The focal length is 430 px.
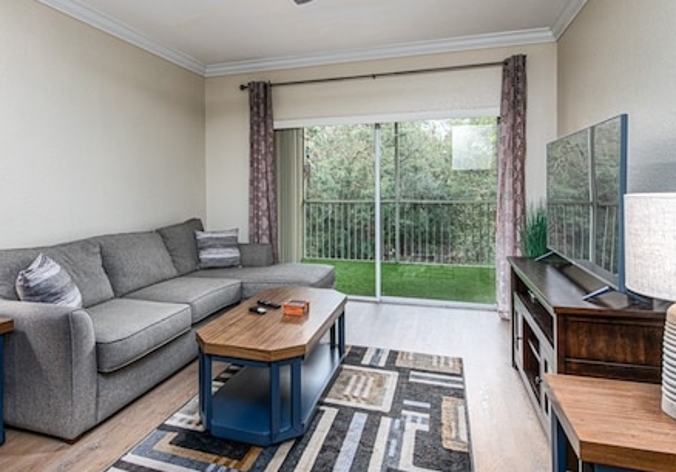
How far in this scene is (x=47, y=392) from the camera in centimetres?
215

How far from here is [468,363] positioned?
3275 mm

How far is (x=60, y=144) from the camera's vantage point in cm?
305

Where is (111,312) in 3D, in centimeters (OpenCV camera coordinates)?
(-143, 47, 269)

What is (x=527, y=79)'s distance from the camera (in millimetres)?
4112

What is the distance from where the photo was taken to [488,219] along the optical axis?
451 cm

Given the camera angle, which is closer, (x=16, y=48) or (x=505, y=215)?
(x=16, y=48)

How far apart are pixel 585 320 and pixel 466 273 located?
280 cm

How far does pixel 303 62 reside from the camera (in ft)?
15.0

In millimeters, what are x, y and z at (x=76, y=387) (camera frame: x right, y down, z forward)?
(-1294, 742, 2123)

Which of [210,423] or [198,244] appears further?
[198,244]

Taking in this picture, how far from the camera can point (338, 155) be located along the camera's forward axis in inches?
189

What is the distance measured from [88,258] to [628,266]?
3.13 meters

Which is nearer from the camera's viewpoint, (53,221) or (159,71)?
(53,221)

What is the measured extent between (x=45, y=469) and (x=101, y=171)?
2.26 meters

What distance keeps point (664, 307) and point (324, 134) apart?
11.7 feet

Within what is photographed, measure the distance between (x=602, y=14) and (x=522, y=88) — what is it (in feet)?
3.92

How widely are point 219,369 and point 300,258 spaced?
2.05 metres

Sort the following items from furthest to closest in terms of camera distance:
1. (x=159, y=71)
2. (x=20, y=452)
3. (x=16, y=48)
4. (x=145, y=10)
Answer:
(x=159, y=71) → (x=145, y=10) → (x=16, y=48) → (x=20, y=452)

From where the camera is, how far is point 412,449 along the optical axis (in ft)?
7.27

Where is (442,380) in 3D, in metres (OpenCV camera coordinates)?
(0.66, 0.92, 2.98)

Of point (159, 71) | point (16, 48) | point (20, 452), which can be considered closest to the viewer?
point (20, 452)

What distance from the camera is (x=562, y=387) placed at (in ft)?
4.83
